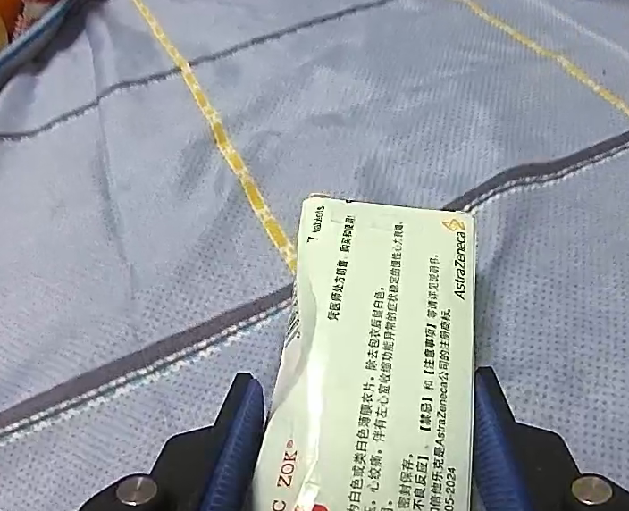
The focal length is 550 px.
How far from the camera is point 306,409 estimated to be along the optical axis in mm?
107

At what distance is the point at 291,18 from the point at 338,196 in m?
0.15

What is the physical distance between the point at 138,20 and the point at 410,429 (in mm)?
319

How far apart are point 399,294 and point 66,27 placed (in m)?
0.34

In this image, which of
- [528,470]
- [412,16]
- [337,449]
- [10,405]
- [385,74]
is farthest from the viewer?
[412,16]

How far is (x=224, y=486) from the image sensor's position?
0.284 feet

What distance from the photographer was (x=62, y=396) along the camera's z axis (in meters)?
0.15

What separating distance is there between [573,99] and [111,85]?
0.23 m

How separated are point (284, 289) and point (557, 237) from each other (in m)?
0.09

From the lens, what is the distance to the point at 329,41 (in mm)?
264

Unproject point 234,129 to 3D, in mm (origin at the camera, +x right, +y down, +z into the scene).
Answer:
(-34, -52, 222)

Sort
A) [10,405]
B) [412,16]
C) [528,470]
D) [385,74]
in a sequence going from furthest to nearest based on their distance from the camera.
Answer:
[412,16]
[385,74]
[10,405]
[528,470]

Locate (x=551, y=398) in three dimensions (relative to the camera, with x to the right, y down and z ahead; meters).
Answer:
(0.061, 0.038, 0.130)

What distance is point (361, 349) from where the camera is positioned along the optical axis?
0.372ft

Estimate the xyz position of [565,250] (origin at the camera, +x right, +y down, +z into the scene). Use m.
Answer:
(0.078, -0.001, 0.160)

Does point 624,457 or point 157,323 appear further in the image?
point 157,323

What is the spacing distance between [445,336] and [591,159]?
11.5 cm

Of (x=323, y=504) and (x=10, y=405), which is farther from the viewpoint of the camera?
(x=10, y=405)

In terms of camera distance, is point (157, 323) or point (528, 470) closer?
point (528, 470)

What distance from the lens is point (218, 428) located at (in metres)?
0.10

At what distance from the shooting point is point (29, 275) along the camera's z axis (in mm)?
183

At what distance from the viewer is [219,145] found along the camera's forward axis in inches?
8.52

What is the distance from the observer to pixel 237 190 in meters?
0.20
